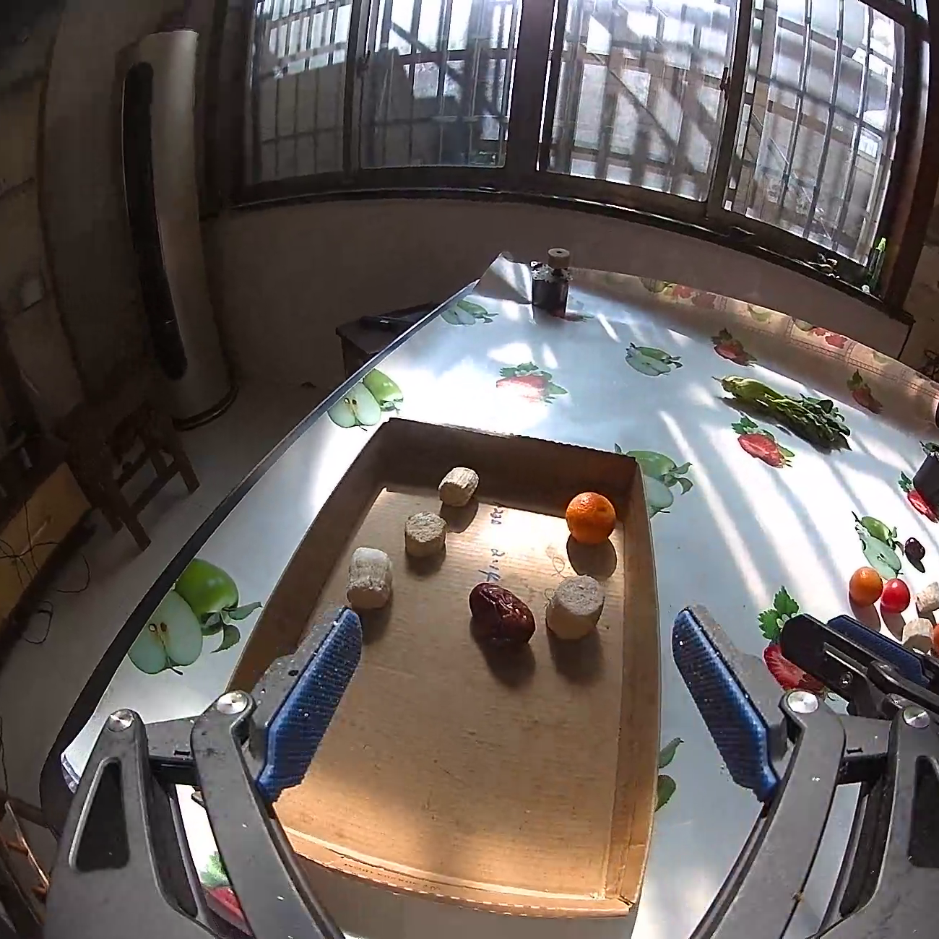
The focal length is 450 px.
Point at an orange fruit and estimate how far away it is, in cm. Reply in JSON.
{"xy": [589, 513], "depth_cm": 29.4}
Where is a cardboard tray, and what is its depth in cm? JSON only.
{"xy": [469, 774], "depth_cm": 18.9}
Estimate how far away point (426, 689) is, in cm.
22.1
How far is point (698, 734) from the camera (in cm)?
21.2
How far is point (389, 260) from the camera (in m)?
1.315
